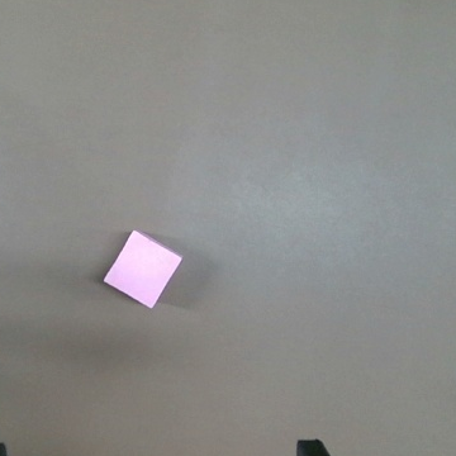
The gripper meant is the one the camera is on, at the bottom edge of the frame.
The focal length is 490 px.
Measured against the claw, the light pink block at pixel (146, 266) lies left.
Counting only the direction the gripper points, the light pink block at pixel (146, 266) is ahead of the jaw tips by 35.5cm.
